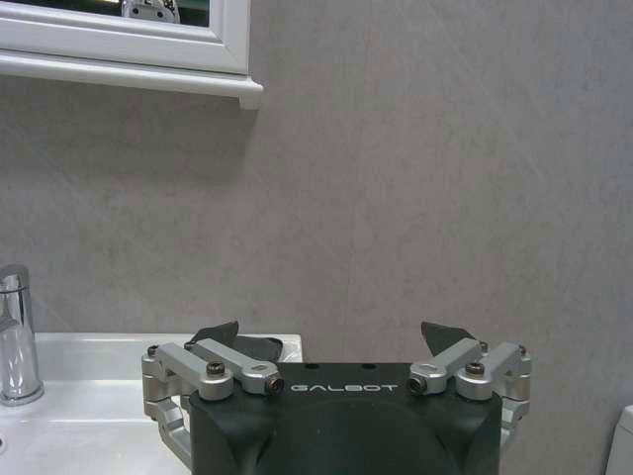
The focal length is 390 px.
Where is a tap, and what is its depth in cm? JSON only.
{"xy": [23, 386], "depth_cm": 53.1}
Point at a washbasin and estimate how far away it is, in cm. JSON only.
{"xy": [89, 425], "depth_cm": 51.3}
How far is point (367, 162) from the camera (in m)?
0.634
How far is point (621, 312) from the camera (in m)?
0.764
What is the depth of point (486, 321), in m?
0.721
